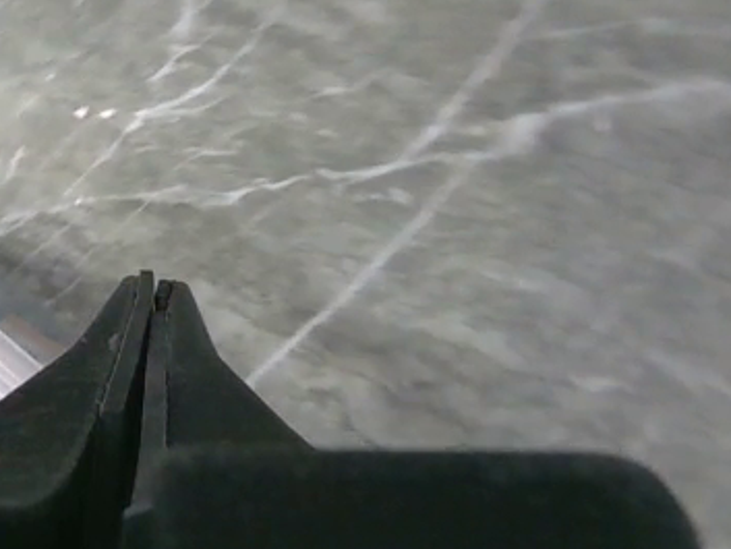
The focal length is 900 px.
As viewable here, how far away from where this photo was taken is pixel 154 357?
0.341ft

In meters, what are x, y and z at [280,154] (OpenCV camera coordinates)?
(-0.035, -0.048, 0.358)

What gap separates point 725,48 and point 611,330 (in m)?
0.121

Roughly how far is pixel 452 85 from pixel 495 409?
12.9 cm

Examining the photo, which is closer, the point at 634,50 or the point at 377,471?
the point at 377,471

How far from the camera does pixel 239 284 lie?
0.358 m

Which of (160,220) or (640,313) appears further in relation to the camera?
(640,313)

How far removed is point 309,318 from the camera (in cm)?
36.3

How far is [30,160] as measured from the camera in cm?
34.3

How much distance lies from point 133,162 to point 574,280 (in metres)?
0.181

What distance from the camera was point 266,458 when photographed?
3.4 cm

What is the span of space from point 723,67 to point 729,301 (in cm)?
9.2

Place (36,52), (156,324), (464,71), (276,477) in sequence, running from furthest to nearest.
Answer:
(464,71), (36,52), (156,324), (276,477)

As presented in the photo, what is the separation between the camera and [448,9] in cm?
36.4

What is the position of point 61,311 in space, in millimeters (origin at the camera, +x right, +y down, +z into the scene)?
(-122, 16, 348)

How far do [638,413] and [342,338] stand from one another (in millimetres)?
119

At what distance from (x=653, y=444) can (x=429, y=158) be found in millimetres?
141

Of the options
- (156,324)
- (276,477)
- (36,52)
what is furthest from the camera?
(36,52)

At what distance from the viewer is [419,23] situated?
0.363m

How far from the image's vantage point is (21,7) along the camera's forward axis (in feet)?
1.111

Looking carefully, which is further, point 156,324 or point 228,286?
point 228,286

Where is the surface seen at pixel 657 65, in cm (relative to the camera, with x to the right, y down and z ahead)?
(11.3, -8.4, 37.8)

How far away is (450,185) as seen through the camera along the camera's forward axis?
36.8cm
